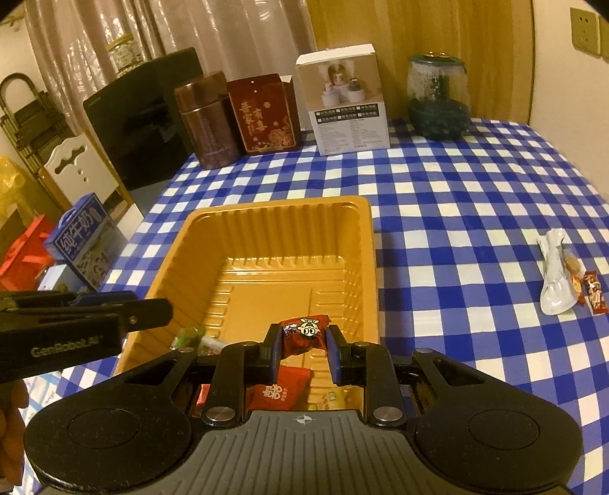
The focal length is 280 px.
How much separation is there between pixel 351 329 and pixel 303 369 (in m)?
0.054

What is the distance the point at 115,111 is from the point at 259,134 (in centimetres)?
52.3

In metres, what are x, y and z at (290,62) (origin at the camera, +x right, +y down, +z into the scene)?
(-0.062, -0.974, 1.126)

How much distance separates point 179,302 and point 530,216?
1.477 feet

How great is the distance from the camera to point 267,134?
51.0 centimetres

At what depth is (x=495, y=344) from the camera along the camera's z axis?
0.681 feet

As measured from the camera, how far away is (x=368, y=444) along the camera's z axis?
48 millimetres

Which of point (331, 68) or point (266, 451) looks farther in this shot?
point (331, 68)

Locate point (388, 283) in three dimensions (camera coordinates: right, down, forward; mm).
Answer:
(87, 20, 283)

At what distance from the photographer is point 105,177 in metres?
1.140

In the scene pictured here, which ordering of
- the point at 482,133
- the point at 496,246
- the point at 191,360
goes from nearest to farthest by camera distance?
the point at 191,360 → the point at 496,246 → the point at 482,133

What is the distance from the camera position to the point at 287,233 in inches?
12.77

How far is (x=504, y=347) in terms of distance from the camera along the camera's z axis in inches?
8.00

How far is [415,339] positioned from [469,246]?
0.451 feet

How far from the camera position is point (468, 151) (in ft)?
1.381

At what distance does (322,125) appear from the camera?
1.497ft

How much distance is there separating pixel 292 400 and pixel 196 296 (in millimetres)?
161

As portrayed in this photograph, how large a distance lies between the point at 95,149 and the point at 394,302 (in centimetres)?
152.0

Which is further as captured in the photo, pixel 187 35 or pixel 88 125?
pixel 88 125

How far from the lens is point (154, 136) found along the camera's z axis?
0.685 m

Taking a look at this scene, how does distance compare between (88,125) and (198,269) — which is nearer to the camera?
(198,269)

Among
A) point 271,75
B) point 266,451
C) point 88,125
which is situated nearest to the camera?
point 266,451

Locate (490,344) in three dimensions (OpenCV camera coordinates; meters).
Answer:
(0.169, 0.073, 0.209)
